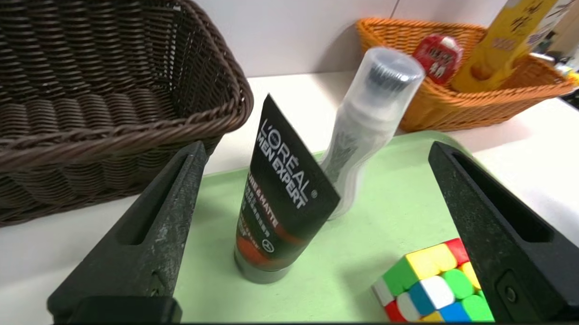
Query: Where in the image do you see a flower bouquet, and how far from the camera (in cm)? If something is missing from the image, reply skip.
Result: skip
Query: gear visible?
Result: no
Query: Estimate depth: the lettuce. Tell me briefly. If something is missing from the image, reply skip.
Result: skip
